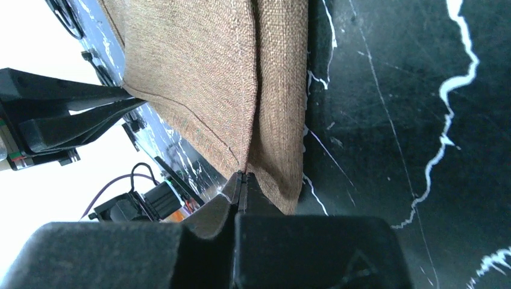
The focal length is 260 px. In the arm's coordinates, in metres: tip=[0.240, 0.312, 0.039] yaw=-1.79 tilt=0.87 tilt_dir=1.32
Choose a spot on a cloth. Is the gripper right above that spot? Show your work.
Cloth: pixel (215, 51)
Spot straight below the gripper: (255, 169)
Gap right in the image: about -0.032 m
Gap up in the image: about 0.061 m
Image right, in the arm's axes = (cos(yaw), sin(yaw)) = (cos(-1.79), sin(-1.79)) = (-0.217, -0.976)
Image up, in the arm's axes = (-sin(yaw), cos(yaw)) = (0.976, -0.217)
Move = gap right * image right + gap up * image up = -0.032 * (-0.217, -0.976) + 0.061 * (0.976, -0.217) = (0.066, 0.018) m
Target = tip + move = (0.240, 0.312) + (0.066, 0.018) = (0.306, 0.330) m
Length of the move = sqrt(0.066^2 + 0.018^2) = 0.068 m
Lined up (within 0.02 m)? 0.068 >= 0.02, so no
